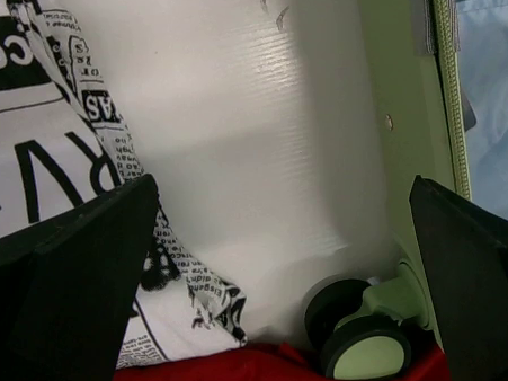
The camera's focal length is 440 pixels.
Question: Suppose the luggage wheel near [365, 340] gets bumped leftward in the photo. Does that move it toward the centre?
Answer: yes

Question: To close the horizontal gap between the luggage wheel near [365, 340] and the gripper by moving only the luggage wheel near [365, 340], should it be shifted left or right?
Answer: left

